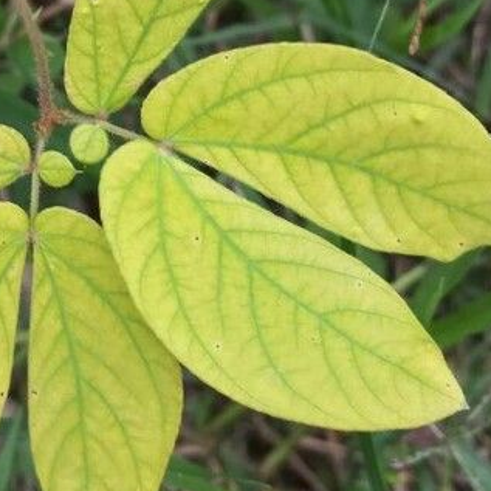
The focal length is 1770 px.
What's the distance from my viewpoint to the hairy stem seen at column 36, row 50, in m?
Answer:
Around 0.201 meters.
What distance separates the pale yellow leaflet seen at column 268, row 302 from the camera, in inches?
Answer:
Around 7.3 inches.
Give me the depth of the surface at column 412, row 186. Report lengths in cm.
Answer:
Around 18.6 centimeters.
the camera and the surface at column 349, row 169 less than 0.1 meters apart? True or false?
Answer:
False.
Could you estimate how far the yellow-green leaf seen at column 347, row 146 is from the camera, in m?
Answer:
Around 0.187 meters.
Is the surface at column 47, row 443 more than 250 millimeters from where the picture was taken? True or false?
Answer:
False.
